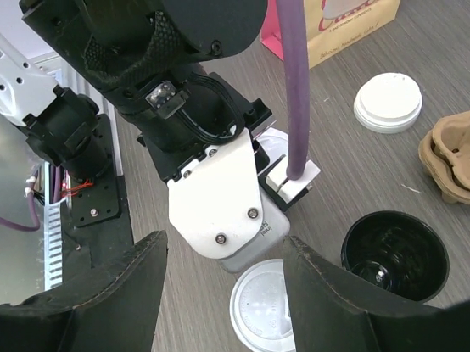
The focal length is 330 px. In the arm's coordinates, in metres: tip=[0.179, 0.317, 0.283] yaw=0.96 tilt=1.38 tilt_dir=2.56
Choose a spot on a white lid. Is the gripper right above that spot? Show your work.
White lid: at (389, 101)
Spot straight below the gripper: (226, 252)
Error right in the image ≈ 0.201 m
Error up in the image ≈ 0.294 m
Image right, in the arm's axes = (cos(yaw), sin(yaw)) = (cos(0.96), sin(0.96)) = (0.574, 0.819)
Image up, in the arm's axes = (-sin(yaw), cos(yaw)) = (-0.819, 0.574)
Move = error right × image right + error up × image up = 0.201 × (0.574, 0.819) + 0.294 × (-0.819, 0.574) = (-0.125, 0.333) m
Goal = tip + move = (0.179, 0.317) + (-0.125, 0.333) = (0.054, 0.650) m
Length of the move = √((-0.125)² + 0.333²) = 0.356 m
Lined up (within 0.02 m)? 0.356 ≥ 0.02, so no
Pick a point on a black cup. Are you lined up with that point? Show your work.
Black cup: at (391, 249)
Spot straight below the gripper: (226, 252)
Error right in the image ≈ 0.150 m
Error up in the image ≈ 0.071 m
Image right, in the arm's axes = (cos(yaw), sin(yaw)) = (cos(0.96), sin(0.96)) = (0.574, 0.819)
Image up, in the arm's axes = (-sin(yaw), cos(yaw)) = (-0.819, 0.574)
Move = error right × image right + error up × image up = 0.150 × (0.574, 0.819) + 0.071 × (-0.819, 0.574) = (0.028, 0.164) m
Goal = tip + move = (0.179, 0.317) + (0.028, 0.164) = (0.207, 0.481) m
Length of the move = √(0.028² + 0.164²) = 0.166 m
Lined up (within 0.02 m)? 0.166 ≥ 0.02, so no
